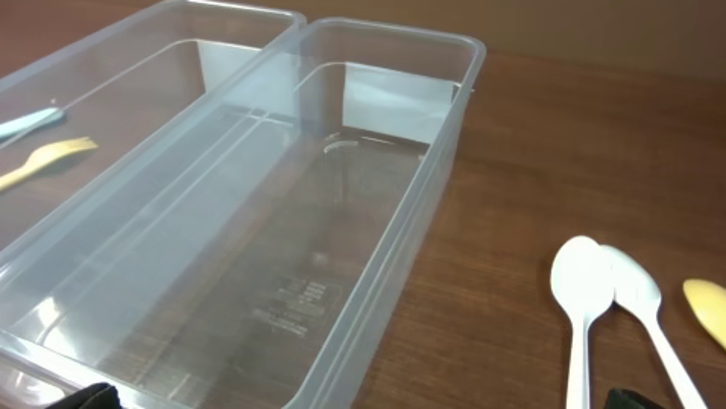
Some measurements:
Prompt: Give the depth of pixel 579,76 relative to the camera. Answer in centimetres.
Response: Measured from the camera, pixel 579,76 is 53.2 centimetres away.

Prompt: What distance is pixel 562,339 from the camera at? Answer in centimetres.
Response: Pixel 562,339 lies at roughly 27.6 centimetres from the camera.

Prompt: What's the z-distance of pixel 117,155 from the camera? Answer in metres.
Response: The depth of pixel 117,155 is 0.407 metres.

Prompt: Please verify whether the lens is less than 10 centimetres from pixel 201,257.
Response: No.

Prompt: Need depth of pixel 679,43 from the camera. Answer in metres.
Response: Seen from the camera, pixel 679,43 lies at a depth of 0.519 metres.

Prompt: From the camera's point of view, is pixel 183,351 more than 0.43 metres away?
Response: No.

